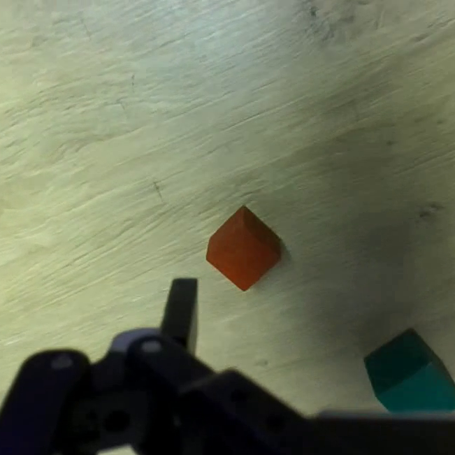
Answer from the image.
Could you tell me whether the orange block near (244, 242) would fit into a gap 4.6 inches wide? yes
